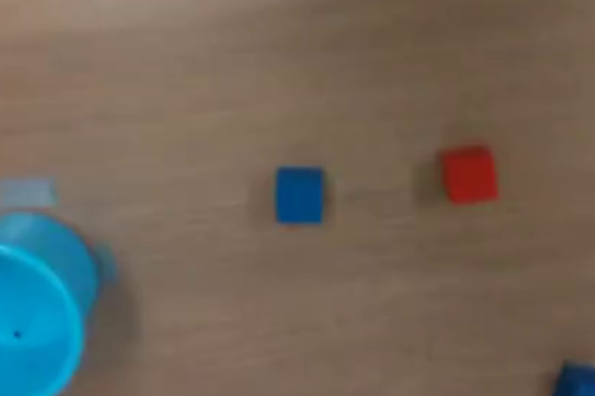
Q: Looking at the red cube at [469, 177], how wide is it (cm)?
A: 2.7
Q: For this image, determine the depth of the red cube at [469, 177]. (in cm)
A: 47.5
